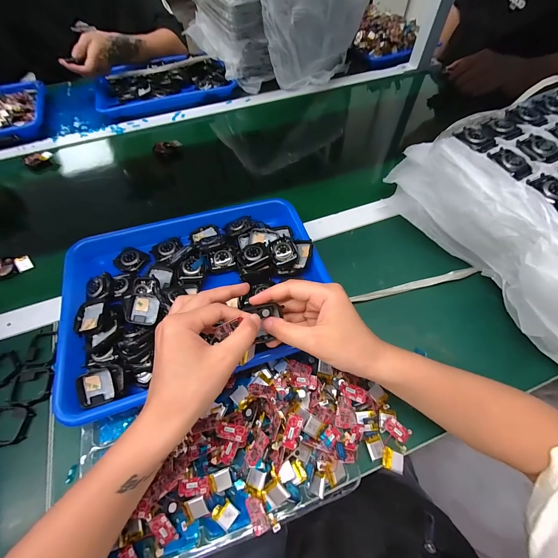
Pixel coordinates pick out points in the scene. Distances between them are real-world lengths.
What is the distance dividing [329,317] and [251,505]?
189mm

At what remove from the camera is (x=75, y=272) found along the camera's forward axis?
35.8cm

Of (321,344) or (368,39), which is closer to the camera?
(321,344)

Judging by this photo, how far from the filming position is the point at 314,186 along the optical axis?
196.8cm

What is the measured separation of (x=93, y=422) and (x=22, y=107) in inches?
29.58

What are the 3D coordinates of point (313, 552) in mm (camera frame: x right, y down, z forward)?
(42, 331, 333)

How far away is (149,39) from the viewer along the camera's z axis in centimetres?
70.0

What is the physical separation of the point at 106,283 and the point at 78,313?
46 millimetres

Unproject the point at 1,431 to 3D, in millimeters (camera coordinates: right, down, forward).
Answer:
(-315, 173, 310)

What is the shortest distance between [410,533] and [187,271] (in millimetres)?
407

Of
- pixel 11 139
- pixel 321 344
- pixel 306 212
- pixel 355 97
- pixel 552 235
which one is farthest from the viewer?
pixel 306 212

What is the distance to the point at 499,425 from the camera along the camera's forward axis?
0.817ft

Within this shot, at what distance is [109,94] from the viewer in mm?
679

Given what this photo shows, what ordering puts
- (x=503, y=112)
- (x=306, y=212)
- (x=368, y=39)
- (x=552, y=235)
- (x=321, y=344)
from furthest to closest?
(x=306, y=212), (x=368, y=39), (x=503, y=112), (x=552, y=235), (x=321, y=344)

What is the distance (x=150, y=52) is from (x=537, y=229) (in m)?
0.922

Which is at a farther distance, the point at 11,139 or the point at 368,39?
the point at 368,39

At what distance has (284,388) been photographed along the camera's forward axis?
292 mm

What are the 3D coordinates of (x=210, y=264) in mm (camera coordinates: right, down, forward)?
(-93, -20, 372)

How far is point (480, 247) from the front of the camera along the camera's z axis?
35.2 cm

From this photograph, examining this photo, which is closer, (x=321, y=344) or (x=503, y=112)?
(x=321, y=344)

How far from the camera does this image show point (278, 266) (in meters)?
0.369

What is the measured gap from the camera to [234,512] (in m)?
0.259

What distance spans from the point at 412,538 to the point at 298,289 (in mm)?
321
